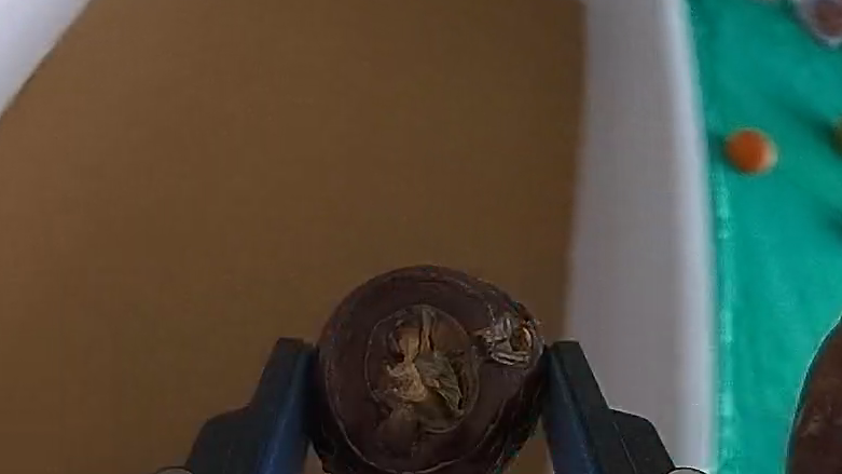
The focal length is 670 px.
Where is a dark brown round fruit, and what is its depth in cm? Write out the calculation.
Location: (429, 361)
Opposite edges: (319, 376), (538, 404)
Apparent size = sqrt((538 - 319)^2 + (404 - 376)^2) = 221 px
True size ≈ 3.7 cm
Distance = focal length * true size / apparent size = 670 * 3.7 / 221 = 11.2 cm
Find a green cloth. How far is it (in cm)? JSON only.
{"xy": [788, 269], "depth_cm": 41.2}
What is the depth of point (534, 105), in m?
0.40
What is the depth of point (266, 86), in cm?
33.5
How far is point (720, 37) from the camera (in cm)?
54.5
